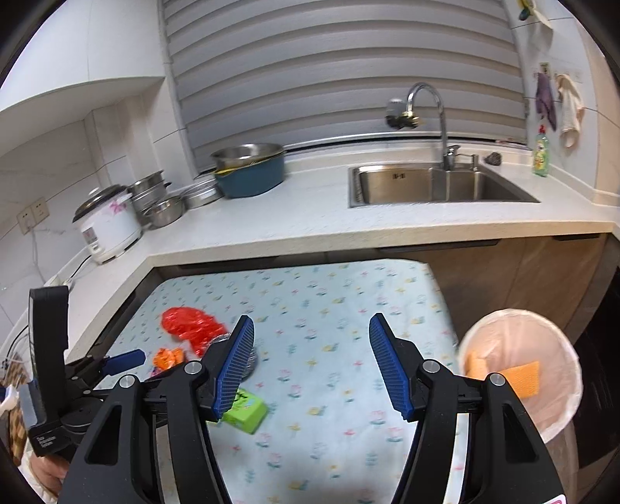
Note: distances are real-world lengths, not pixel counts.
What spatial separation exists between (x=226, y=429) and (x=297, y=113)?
1030 millimetres

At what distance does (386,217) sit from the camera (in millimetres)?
478

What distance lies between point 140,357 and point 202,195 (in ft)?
2.446

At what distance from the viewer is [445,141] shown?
27.04 inches

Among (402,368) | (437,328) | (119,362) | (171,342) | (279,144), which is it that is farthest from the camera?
(279,144)

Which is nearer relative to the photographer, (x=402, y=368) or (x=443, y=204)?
(x=402, y=368)

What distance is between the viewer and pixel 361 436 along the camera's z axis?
207mm

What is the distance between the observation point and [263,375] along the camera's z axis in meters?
0.304

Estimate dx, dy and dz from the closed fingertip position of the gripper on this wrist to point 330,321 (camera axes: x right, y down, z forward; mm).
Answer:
(28, 58, 234)

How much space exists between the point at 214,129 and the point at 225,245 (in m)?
0.744

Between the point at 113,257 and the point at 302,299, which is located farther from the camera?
the point at 113,257

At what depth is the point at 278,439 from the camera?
0.220 m

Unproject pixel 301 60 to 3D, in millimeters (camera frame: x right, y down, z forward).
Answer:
(-40, -800, 710)

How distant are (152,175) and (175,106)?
1.258ft

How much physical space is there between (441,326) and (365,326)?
11.6 cm

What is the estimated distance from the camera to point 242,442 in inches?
8.63

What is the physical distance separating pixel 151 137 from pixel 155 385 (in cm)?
133.2

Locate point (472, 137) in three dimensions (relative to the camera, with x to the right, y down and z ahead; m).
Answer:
(0.711, -0.548, 0.782)

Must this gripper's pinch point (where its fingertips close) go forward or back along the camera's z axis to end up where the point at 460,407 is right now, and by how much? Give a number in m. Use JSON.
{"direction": "back", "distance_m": 0.068}

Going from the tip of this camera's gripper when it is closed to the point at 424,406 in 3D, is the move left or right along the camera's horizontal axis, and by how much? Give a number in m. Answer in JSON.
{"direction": "right", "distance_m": 0.035}

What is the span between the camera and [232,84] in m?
0.789

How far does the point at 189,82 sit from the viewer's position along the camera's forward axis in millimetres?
780

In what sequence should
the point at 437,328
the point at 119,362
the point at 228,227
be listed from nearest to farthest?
the point at 119,362 < the point at 437,328 < the point at 228,227

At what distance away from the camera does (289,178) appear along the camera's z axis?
891mm

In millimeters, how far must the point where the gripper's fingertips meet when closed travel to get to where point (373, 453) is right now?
188

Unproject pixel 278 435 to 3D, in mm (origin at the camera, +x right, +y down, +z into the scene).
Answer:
(-39, 203, 224)

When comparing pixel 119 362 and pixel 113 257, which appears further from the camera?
pixel 113 257
